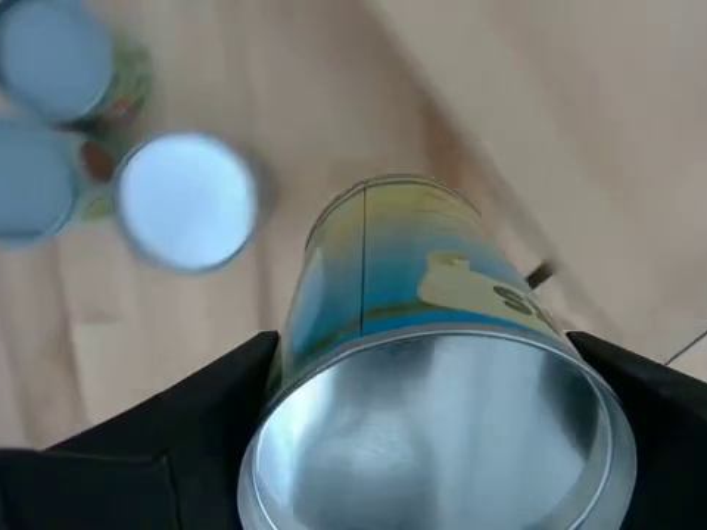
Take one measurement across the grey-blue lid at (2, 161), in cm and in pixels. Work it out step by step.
True span ≈ 5.7 cm
Endpoints: (2, 119), (2, 240)
Apparent span = 240 - 119 = 121 px
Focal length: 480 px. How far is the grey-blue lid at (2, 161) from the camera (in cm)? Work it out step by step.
Depth = focal length * true span / apparent span = 480 * 5.7 / 121 = 22.6 cm
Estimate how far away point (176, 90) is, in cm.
30.0
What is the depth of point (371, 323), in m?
0.068
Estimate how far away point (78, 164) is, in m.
0.238
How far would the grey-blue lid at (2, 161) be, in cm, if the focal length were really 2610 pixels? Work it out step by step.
Depth = focal length * true span / apparent span = 2610 * 5.7 / 121 = 123.0 cm
